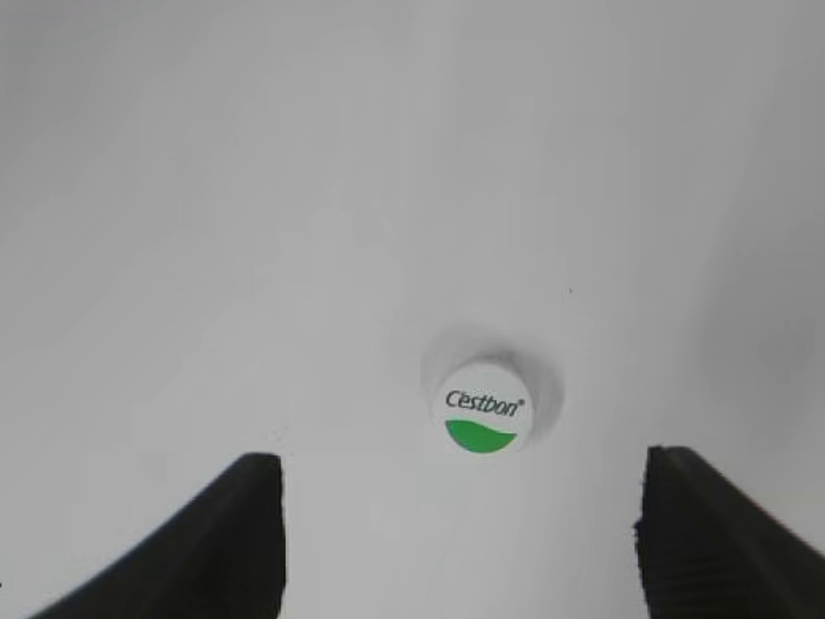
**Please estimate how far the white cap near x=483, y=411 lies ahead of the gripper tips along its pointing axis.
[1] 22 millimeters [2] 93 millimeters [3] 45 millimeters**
2

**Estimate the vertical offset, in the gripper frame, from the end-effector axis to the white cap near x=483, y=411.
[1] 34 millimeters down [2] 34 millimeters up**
1

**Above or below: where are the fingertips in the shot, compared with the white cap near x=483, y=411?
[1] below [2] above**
1

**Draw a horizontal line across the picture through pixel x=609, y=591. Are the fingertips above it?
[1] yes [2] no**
1

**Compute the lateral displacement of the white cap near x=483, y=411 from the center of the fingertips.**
6 millimeters to the right.

